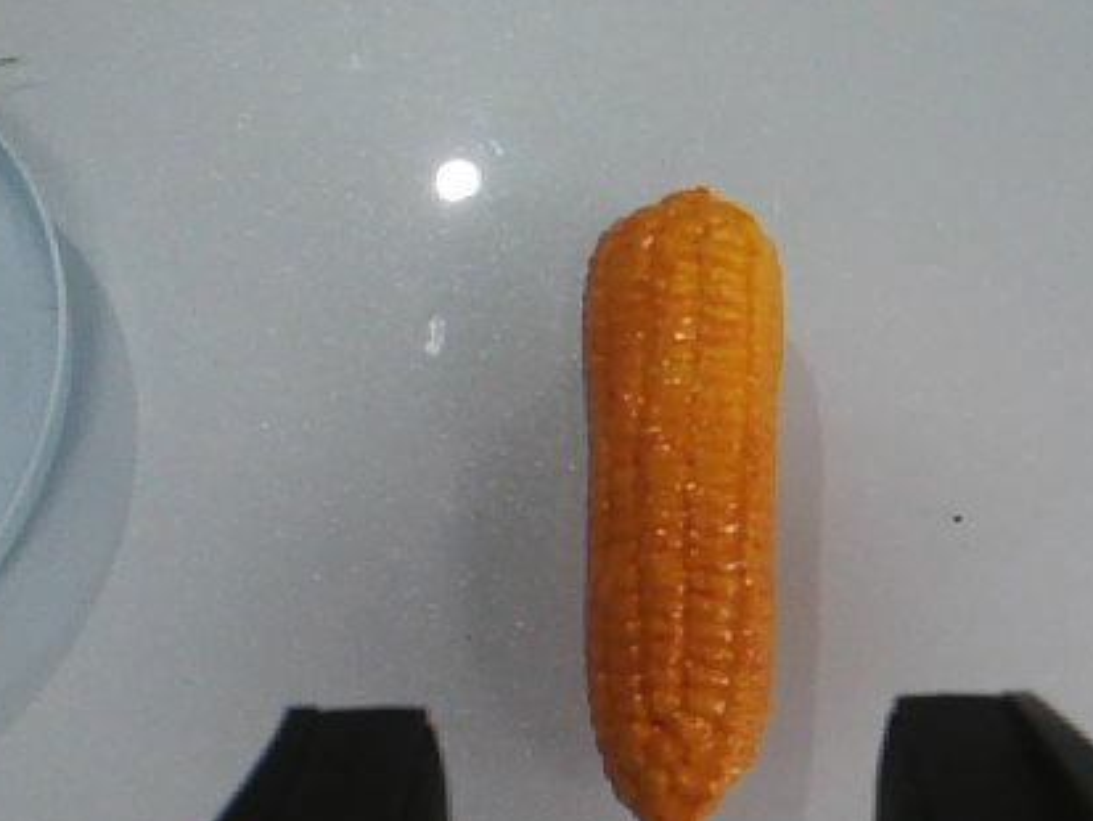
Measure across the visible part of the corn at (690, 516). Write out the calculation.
True span ≈ 3.8 cm
Opposite edges: (588, 516), (774, 516)
Span in the image = 774 - 588 = 186 px
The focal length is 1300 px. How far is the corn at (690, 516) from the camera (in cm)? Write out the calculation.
Depth = focal length · true span / span in the image = 1300 · 3.8 / 186 = 26.6 cm
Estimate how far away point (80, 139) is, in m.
0.343
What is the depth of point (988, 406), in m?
0.305
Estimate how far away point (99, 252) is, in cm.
33.2
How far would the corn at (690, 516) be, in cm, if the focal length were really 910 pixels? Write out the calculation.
Depth = focal length · true span / span in the image = 910 · 3.8 / 186 = 18.6 cm
